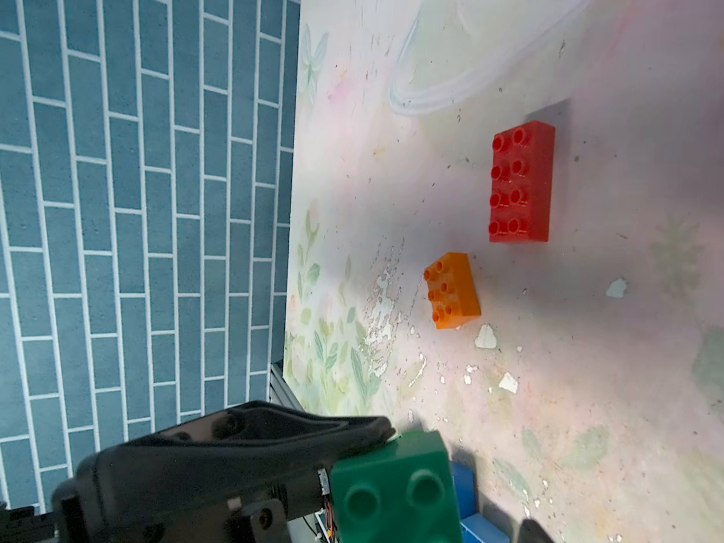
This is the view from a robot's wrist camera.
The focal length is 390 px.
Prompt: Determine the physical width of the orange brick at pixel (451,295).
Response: Approximately 36 mm.

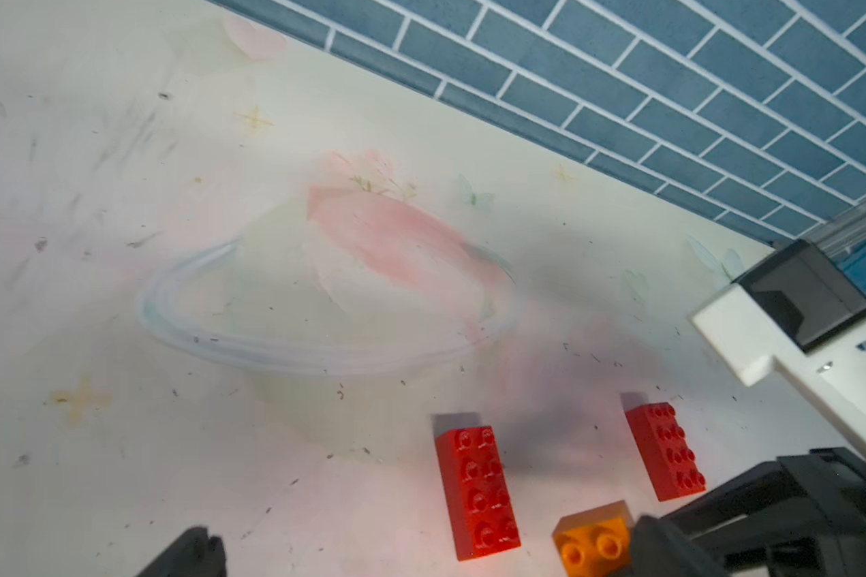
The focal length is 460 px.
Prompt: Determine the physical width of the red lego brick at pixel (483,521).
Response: Approximately 35 mm.

